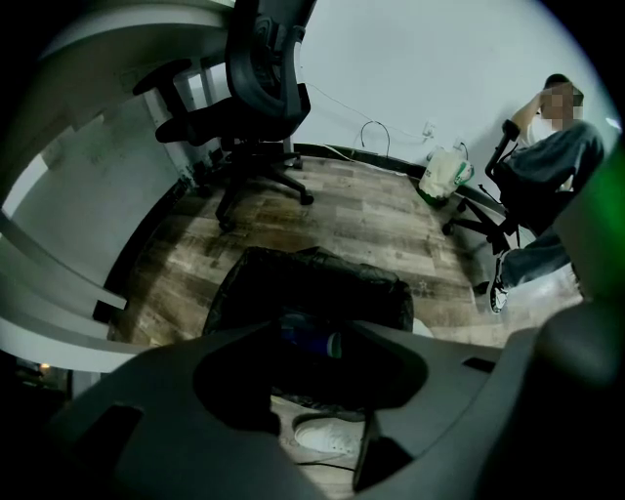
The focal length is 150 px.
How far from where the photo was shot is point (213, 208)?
2.312ft

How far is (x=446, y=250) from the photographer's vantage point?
593 mm

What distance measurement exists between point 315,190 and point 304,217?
8.35 inches

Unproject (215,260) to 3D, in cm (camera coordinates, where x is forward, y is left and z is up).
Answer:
(54.3, 39.7, -4.9)

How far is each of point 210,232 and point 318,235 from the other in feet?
1.67

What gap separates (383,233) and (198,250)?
2.744 ft

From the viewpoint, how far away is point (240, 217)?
26.37 inches

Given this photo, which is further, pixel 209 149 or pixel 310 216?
pixel 209 149

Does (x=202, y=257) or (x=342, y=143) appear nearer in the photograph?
(x=202, y=257)

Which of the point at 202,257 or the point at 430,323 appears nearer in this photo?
the point at 430,323

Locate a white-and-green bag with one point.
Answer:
[444, 174]

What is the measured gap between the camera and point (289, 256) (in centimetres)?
22.6

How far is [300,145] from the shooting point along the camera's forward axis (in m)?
0.94

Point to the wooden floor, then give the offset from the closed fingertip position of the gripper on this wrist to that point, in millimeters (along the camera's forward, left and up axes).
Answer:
[371,215], offset (581, -288, 217)

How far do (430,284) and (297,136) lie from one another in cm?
118.2

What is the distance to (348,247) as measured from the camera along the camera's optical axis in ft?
1.93

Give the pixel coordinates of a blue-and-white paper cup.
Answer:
(317, 340)

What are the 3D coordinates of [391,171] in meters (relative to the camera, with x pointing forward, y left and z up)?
(0.950, -0.592, 0.575)

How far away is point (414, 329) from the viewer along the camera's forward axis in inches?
14.07

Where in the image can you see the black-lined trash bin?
(313,284)

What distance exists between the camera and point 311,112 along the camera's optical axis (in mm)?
745
